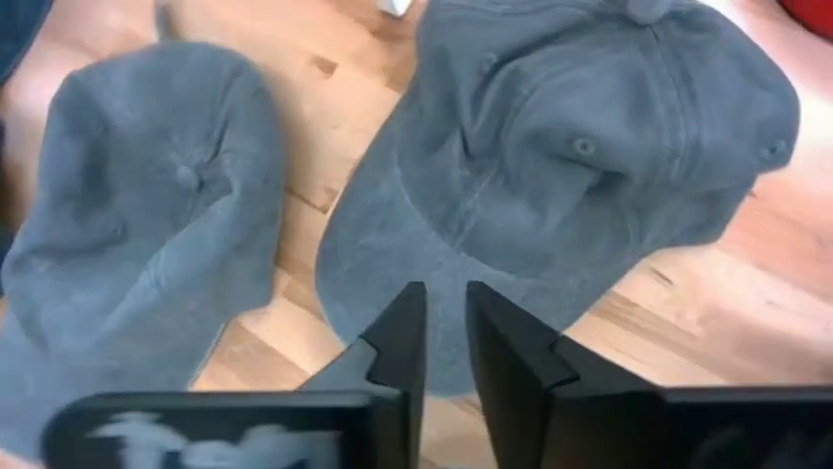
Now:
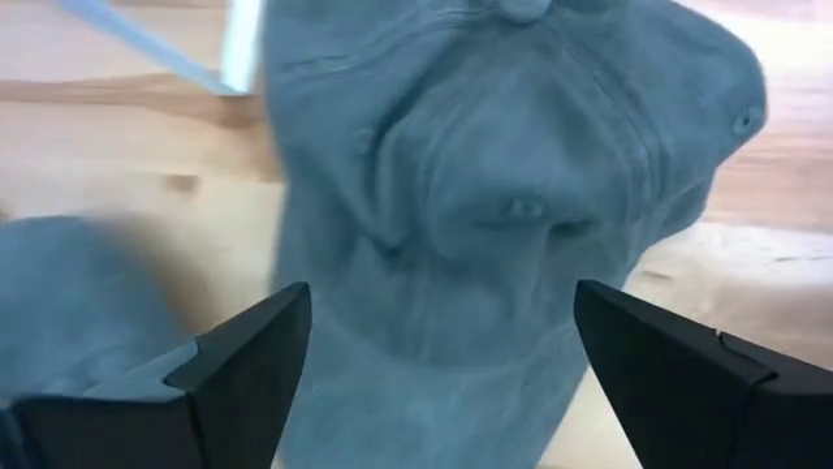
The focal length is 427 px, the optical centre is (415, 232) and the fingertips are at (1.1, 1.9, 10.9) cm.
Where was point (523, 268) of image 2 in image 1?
[562, 197]
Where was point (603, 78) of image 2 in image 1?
[677, 77]
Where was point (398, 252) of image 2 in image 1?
[475, 158]
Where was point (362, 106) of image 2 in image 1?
[499, 39]
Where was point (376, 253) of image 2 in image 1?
[461, 148]
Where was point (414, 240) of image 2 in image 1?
[491, 151]
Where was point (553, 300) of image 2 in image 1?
[574, 239]
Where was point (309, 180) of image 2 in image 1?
[438, 77]
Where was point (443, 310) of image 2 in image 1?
[489, 209]
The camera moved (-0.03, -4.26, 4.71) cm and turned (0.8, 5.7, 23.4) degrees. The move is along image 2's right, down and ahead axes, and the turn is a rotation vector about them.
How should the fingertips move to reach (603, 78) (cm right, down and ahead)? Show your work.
Same point in image 1: (677, 77)
Lens distortion: small
With the camera's turn undone = (677, 77) rotated by (-0.8, -5.7, -23.4) degrees = (546, 12)
Parallax in y = 12 - 78 = -66 px
Pixels from centre = 12 - 232 = -220 px
Depth = (focal length · move down - pixels from centre · move ahead) / parallax = (427 · (-4.26) - (-220) · 4.71) / (-66) = (-1819.02 - (-1036.2)) / (-66) = -782.82 / (-66) = 11.9 cm
Right of the camera = (x - centre x) · depth / focal length = (603 - 415) · 11.9 / 427 = 5.2 cm
Down from the camera = (y - centre y) · depth / focal length = (78 - 232) · 11.9 / 427 = -4.3 cm
Offset = (right, down, depth) - fingertips = (5.2, -4.3, 11.9) - (1.1, 1.9, 10.9) = (4.1, -6.2, 1.0) cm
Between the fingers? no
